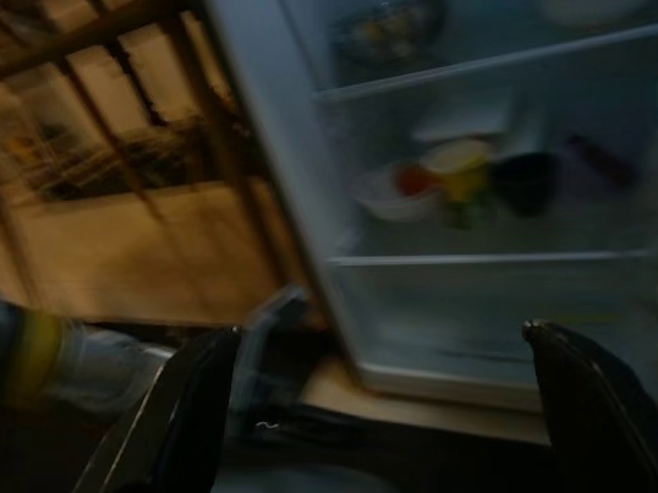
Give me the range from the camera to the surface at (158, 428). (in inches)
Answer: ~2.9 inches
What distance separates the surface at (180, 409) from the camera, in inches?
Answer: ~3.0 inches
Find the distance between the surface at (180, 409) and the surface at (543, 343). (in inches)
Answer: ~2.8 inches
